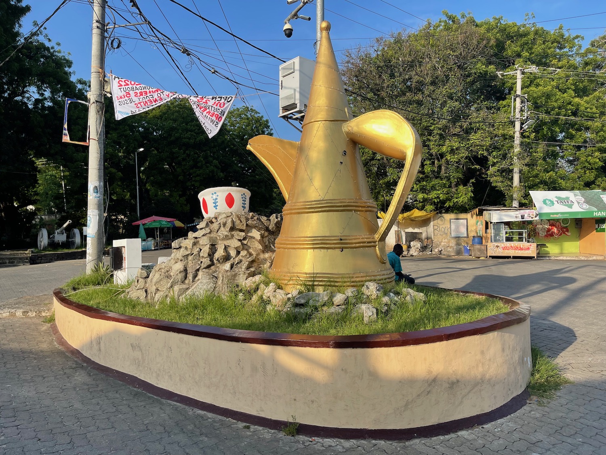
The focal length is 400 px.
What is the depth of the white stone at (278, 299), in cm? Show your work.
Endpoints: (272, 292), (283, 308)
Actual size: about 21.0 cm
Apparent size = sqrt((283 - 272)^2 + (308 - 292)^2) = 19 px
Depth = focal length * actual size / apparent size = 400 * 21.0 / 19 = 442.1 cm
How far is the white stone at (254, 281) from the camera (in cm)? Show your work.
Endpoints: (245, 287), (262, 275)
Actual size: about 25.7 cm
Apparent size = sqrt((262 - 245)^2 + (287 - 275)^2) = 21 px
Depth = focal length * actual size / apparent size = 400 * 25.7 / 21 = 489.5 cm
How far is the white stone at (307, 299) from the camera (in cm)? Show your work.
Endpoints: (294, 299), (324, 300)
Actual size: about 30.9 cm
Apparent size = sqrt((324 - 294)^2 + (300 - 299)^2) = 30 px
Depth = focal length * actual size / apparent size = 400 * 30.9 / 30 = 412.0 cm
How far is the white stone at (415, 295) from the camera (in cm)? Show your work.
Endpoints: (401, 292), (426, 298)
Actual size: about 29.0 cm
Apparent size = sqrt((426 - 401)^2 + (298 - 292)^2) = 26 px
Depth = focal length * actual size / apparent size = 400 * 29.0 / 26 = 446.2 cm
